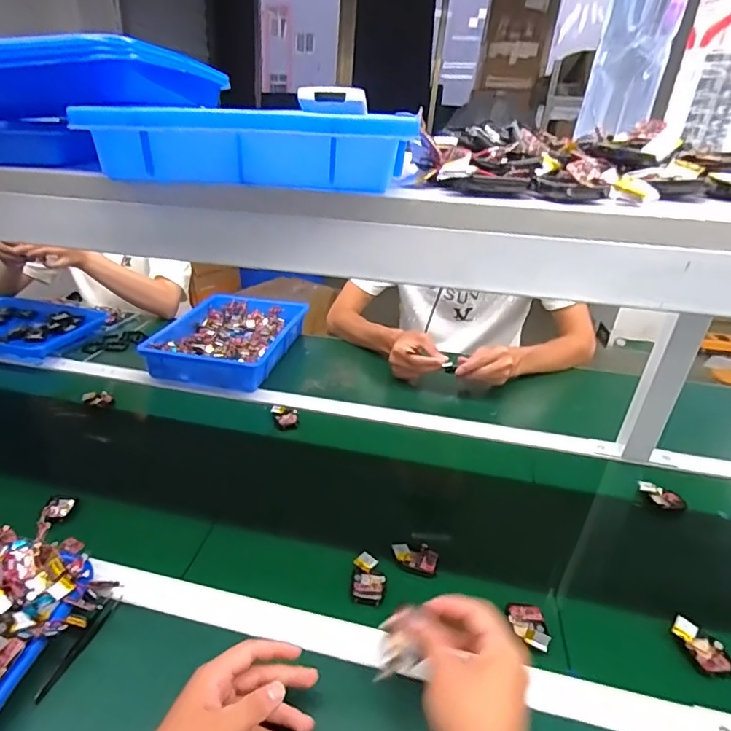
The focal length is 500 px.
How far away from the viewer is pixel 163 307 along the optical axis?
1153mm

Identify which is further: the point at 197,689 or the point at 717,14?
the point at 717,14

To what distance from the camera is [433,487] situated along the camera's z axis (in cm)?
129.6

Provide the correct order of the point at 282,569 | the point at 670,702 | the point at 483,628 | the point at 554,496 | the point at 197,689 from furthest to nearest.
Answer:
the point at 554,496 > the point at 282,569 > the point at 670,702 > the point at 483,628 > the point at 197,689

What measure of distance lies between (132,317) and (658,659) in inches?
44.02

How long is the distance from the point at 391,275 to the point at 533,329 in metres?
0.960

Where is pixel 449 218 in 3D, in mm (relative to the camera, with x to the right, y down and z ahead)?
(51, -93, 337)

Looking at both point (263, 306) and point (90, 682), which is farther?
point (263, 306)

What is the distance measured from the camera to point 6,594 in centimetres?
42.6

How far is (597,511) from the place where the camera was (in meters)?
0.888

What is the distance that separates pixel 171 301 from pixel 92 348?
0.745 feet

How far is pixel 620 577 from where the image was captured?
81.0cm

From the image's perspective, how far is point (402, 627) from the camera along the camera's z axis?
427mm

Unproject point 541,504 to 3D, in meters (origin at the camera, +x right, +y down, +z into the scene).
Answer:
(0.424, 0.348, 1.280)

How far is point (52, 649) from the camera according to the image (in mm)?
422

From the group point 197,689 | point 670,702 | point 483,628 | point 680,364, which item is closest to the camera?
point 197,689

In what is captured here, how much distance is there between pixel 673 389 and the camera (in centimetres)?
75.3

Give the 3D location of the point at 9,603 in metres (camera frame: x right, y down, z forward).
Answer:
(-0.331, 0.221, 0.423)

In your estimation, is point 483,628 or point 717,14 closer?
point 483,628

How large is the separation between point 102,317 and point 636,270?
3.441ft

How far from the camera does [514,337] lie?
1252 millimetres

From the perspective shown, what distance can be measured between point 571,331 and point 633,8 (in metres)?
0.670

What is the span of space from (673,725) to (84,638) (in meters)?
0.541
